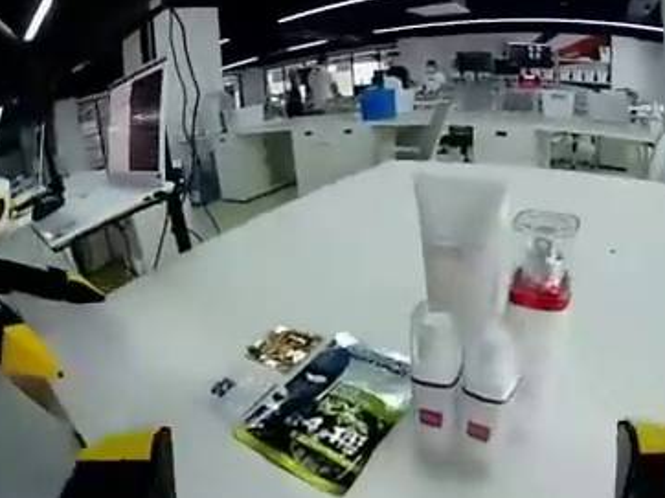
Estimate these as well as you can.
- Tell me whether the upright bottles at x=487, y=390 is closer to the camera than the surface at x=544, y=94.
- Yes.
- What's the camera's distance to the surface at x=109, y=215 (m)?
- 0.598 m.
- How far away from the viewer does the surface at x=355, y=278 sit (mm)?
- Close to 532 mm.
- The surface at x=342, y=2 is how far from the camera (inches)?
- The surface at x=342, y=2 sits about 168.8 in away.
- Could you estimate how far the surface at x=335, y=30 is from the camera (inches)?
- Looks like 194.3 in.
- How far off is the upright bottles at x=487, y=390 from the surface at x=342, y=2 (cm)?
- My estimate is 523.3 cm.
